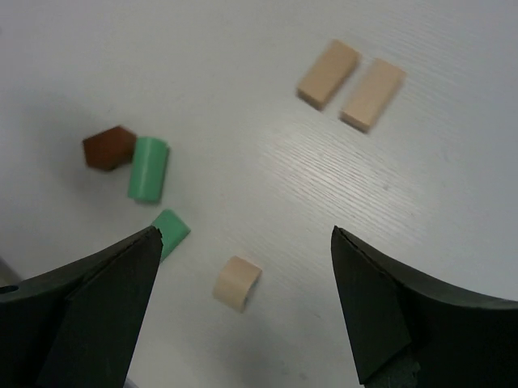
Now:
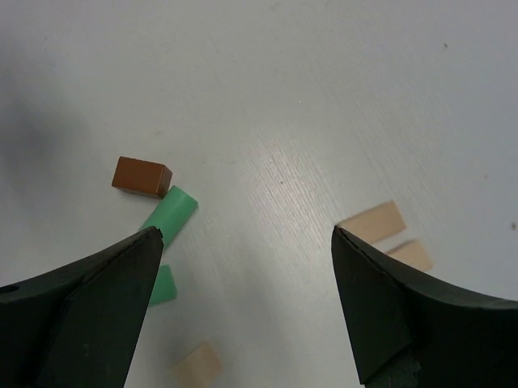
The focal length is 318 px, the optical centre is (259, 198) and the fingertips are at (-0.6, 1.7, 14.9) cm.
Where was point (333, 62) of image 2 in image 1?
out of view
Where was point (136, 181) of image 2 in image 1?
[104, 153]
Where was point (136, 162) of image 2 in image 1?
[98, 137]
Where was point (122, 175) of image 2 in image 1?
[91, 155]
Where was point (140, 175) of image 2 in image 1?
[105, 146]
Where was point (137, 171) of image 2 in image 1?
[102, 144]
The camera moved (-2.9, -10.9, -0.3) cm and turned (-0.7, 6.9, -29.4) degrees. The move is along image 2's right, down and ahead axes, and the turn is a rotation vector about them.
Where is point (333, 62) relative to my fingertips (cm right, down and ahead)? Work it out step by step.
Match in image 1: out of view, so can't triangulate
Depth by eye ≈ 34.3 cm
Right of the camera ≈ 8.1 cm
Down from the camera ≈ -14.8 cm
Offset = (right, down, depth) - fingertips = (8.1, -14.8, 34.3) - (-0.6, 1.7, 14.9) = (8.7, -16.5, 19.4) cm
Between the fingers? no
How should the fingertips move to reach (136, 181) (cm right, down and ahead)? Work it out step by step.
Match in image 1: (104, 153)
Lens distortion: small
With the camera's turn undone = (104, 153) rotated by (0.7, -6.9, 29.4) degrees = (102, 61)
Shift in y = 61 - 181 = -120 px
Pixels from centre = 61 - 198 = -137 px
Depth = (focal length × move down - pixels from centre × move ahead) / shift = (318 × (-10.9) - (-137) × (-0.3)) / (-120) = (-3466.2 - 41.1) / (-120) = -3507.3 / (-120) = 29.2 cm
Right of the camera = (x - centre x) × depth / focal length = (136 - 259) × 29.2 / 318 = -11.3 cm
Down from the camera = (y - centre y) × depth / focal length = (181 - 198) × 29.2 / 318 = -1.6 cm
Offset = (right, down, depth) - fingertips = (-11.3, -1.6, 29.2) - (-0.6, 1.7, 14.9) = (-10.7, -3.3, 14.3) cm
Between the fingers? no
